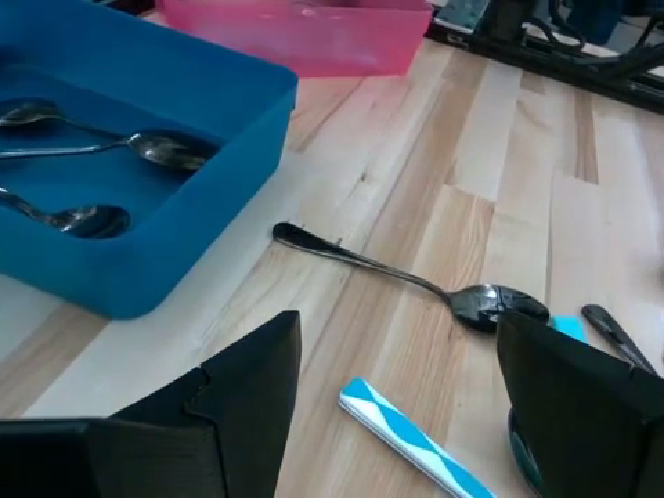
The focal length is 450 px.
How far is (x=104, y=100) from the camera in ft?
1.174

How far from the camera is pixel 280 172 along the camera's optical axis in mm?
333

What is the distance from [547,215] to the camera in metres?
0.344

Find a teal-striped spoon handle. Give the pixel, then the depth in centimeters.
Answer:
[407, 440], 19.7 centimeters

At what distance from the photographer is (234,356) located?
0.081 metres

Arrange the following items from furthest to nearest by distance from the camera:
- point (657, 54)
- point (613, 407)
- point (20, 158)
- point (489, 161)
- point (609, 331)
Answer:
point (657, 54) > point (489, 161) > point (20, 158) > point (609, 331) > point (613, 407)

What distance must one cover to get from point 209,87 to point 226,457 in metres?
0.309

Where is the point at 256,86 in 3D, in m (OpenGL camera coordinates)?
(-0.051, 0.112, -0.312)

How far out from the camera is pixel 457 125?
421 mm

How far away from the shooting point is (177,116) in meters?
0.350

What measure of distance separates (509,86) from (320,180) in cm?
30.4

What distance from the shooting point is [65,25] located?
33.9 centimetres

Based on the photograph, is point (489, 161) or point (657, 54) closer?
point (489, 161)

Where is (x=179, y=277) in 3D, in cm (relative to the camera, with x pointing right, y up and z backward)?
(-8.2, -1.5, -24.7)

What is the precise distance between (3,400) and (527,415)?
8.38 inches

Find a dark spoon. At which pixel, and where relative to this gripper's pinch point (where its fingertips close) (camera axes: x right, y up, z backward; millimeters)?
(465,296), offset (63, -8, -154)

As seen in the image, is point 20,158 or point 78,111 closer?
point 20,158

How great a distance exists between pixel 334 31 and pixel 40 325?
32.8 centimetres

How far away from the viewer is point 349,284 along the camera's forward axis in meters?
0.268
